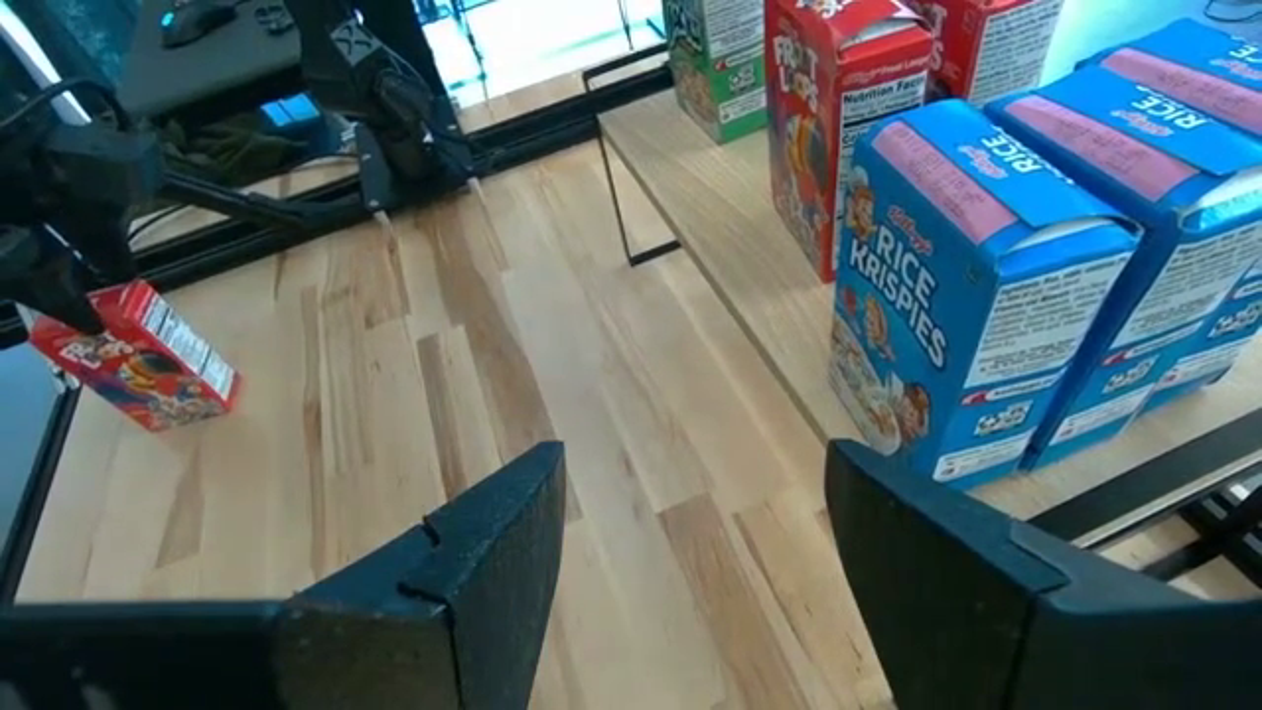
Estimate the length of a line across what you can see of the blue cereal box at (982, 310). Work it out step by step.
True size: about 7.9 cm
Edge pixels: (843, 235), (1070, 358)
Size in pixels = sqrt((1070 - 843)^2 + (358 - 235)^2) = 258 px
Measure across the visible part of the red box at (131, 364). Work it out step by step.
True size: about 8.8 cm
Edge pixels: (105, 397), (174, 314)
Size in pixels = sqrt((174 - 105)^2 + (397 - 314)^2) = 108 px
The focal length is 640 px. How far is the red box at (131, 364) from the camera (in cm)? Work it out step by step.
Depth = focal length * true size / size in pixels = 640 * 8.8 / 108 = 52.1 cm
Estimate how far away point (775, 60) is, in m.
0.297
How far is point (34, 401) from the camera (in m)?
0.600
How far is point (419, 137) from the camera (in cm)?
67.7
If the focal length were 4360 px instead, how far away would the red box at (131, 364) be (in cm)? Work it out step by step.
Depth = focal length * true size / size in pixels = 4360 * 8.8 / 108 = 355.3 cm
